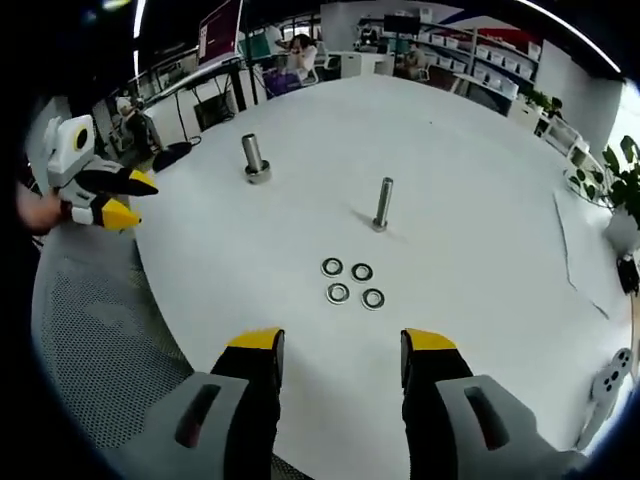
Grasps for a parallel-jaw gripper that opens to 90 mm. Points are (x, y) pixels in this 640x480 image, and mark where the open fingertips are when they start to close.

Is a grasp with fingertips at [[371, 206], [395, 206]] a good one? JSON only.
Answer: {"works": true}

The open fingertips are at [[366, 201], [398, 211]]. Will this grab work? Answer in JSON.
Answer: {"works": true}

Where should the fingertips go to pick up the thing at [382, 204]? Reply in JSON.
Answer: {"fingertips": [[378, 193], [390, 218]]}

